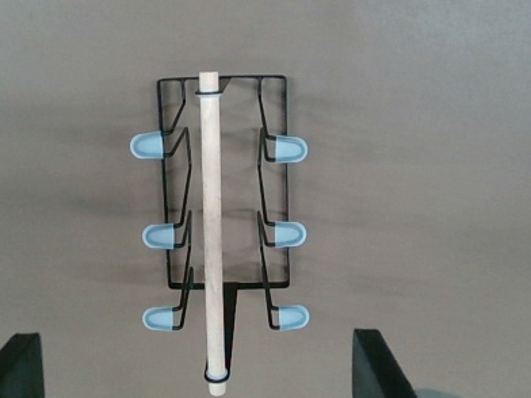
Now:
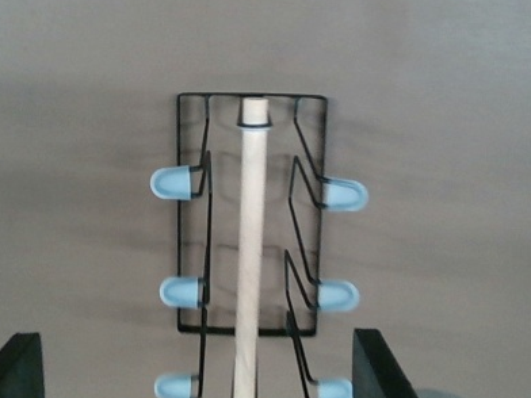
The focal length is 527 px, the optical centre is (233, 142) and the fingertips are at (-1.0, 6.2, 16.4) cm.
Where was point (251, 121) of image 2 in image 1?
[205, 89]
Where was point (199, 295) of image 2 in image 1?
[177, 239]
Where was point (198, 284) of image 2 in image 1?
[174, 229]
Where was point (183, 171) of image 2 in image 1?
[156, 135]
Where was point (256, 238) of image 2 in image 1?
[215, 184]
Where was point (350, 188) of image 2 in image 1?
[294, 144]
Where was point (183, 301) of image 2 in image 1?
[162, 243]
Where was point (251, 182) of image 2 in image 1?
[207, 138]
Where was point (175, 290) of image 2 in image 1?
[155, 235]
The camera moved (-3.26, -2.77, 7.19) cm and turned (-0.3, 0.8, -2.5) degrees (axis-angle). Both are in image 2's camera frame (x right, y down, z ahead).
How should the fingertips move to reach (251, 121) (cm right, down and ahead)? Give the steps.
Match in image 1: (205, 89)
Lens distortion: small
Corrected for the turn = (205, 89) rotated by (0.3, -0.8, 2.5) degrees = (200, 85)
Parallax in x = 200 - 251 = -51 px
Pixels from centre = 200 - 233 = -33 px
Depth = (focal length * move right - pixels from centre * move ahead) / parallax = (527 * (-3.26) - (-33) * 7.19) / (-51) = (-1718.02 - (-237.27)) / (-51) = -1480.75 / (-51) = 29.0 cm
Right of the camera = (x - centre x) * depth / focal length = (251 - 233) * 29.0 / 527 = 1.0 cm
Down from the camera = (y - centre y) * depth / focal length = (121 - 142) * 29.0 / 527 = -1.2 cm
Offset = (right, down, depth) - fingertips = (1.0, -1.2, 29.0) - (-1.0, 6.2, 16.4) = (2.0, -7.4, 12.6) cm
Between the fingers? no
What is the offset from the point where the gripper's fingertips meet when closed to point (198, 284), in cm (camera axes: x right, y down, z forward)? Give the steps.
Match in image 1: (174, 229)
Lens distortion: small
Corrected for the turn = (174, 229) rotated by (0.3, -0.8, 2.5) degrees = (163, 223)
Parallax in y = 223 - 284 = -61 px
Pixels from centre = 223 - 142 = 81 px
Depth = (focal length * move down - pixels from centre * move ahead) / parallax = (527 * (-2.77) - 81 * 7.19) / (-61) = (-1459.79 - 582.39) / (-61) = -2042.18 / (-61) = 33.5 cm
Right of the camera = (x - centre x) * depth / focal length = (198 - 233) * 33.5 / 527 = -2.2 cm
Down from the camera = (y - centre y) * depth / focal length = (284 - 142) * 33.5 / 527 = 9.0 cm
Offset = (right, down, depth) - fingertips = (-2.2, 9.0, 33.5) - (-1.0, 6.2, 16.4) = (-1.2, 2.8, 17.1) cm
Between the fingers? no
